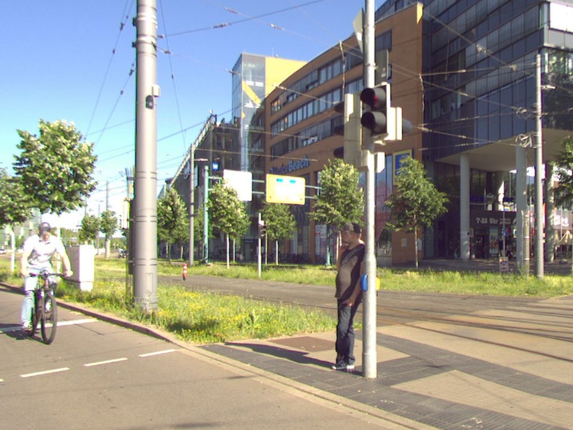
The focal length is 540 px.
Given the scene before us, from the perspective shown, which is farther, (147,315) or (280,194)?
(280,194)

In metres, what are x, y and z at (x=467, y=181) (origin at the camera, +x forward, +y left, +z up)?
(45.94, -16.04, 2.94)

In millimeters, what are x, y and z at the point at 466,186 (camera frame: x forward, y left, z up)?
(45926, -16024, 2491)

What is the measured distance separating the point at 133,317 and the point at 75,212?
1141cm

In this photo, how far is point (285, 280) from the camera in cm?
2789

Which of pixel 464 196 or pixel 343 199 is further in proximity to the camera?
pixel 464 196

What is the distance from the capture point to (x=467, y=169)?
151 ft

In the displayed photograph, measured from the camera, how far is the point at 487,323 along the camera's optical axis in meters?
11.8

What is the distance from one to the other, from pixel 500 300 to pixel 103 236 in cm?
5645

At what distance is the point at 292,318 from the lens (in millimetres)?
11776

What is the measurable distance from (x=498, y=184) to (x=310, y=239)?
21970 millimetres

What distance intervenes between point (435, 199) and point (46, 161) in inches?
1021

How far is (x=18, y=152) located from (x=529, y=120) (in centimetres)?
2013

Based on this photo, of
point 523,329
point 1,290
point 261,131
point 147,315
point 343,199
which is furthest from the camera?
point 261,131

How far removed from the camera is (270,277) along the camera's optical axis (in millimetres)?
28724

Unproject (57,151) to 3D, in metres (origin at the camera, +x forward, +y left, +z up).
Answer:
(20.23, 7.96, 2.15)

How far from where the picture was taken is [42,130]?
67.3 ft

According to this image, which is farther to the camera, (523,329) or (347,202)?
(347,202)

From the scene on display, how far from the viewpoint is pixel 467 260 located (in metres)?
45.4

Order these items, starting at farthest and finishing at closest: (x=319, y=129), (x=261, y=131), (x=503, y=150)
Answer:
1. (x=261, y=131)
2. (x=319, y=129)
3. (x=503, y=150)

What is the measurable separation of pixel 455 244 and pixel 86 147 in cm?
3762

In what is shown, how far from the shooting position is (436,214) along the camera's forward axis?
3824cm

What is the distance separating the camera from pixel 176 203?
46607mm
